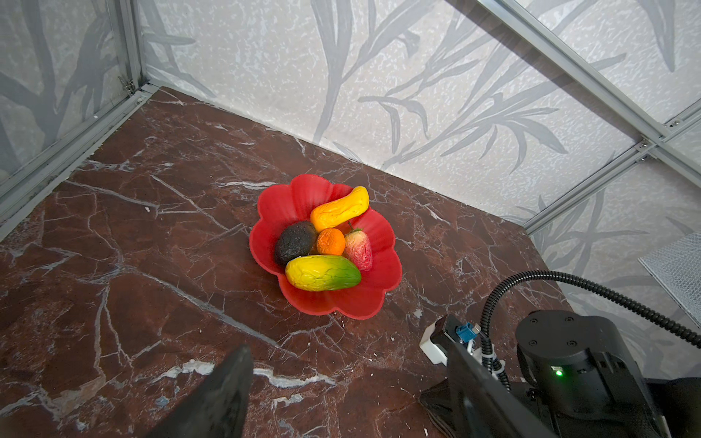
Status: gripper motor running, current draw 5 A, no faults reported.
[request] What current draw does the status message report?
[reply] The reported current draw is 5 A.
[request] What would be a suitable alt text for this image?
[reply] Colorful produce in a scalloped bowl on a marbled surface beside robot hardware.
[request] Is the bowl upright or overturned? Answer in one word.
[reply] Upright
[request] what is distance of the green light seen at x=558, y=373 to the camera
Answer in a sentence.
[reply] The green light seen at x=558, y=373 appears at a camera distance of 7.9 inches.
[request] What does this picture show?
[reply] A red, flower-shaped bowl of fruit and vegetables sits on a dark reddish-brown marbled surface, with black robotic equipment nearby and leaf-patterned walls behind.
